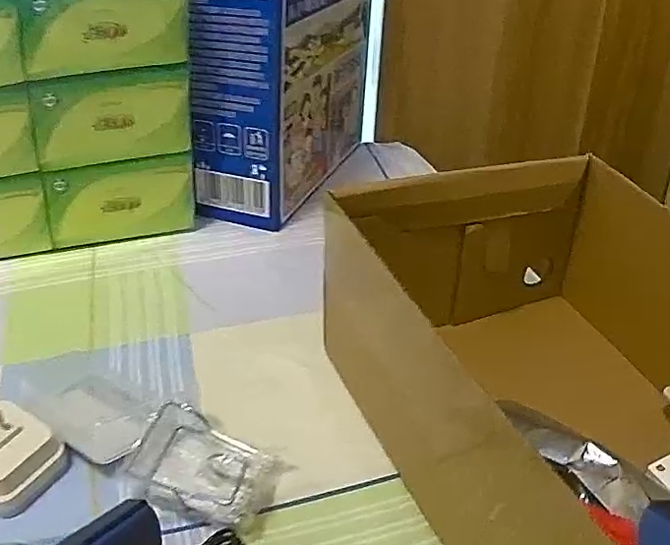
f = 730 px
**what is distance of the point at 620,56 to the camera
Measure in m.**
About 0.896 m.

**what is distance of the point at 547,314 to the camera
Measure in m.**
About 0.571 m.

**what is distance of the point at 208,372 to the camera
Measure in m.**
About 0.509 m.

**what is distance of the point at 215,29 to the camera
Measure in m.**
About 0.581 m.

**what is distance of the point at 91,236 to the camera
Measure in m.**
About 0.634 m.

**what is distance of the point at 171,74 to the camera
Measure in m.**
About 0.575 m.

